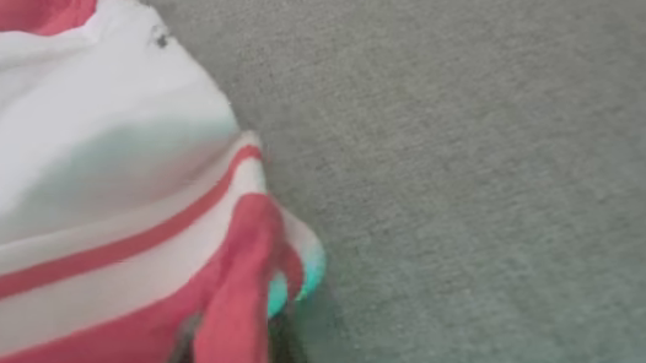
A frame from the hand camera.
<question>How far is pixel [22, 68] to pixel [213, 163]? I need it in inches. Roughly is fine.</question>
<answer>~3 in</answer>
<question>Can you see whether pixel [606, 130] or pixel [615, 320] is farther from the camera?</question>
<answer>pixel [606, 130]</answer>
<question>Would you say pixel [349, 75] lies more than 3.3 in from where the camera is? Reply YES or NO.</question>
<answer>YES</answer>
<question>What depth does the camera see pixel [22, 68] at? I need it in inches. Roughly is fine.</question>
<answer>~6 in</answer>
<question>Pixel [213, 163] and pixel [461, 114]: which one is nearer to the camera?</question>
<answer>pixel [213, 163]</answer>
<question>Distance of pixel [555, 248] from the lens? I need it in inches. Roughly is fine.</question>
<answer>~4 in</answer>
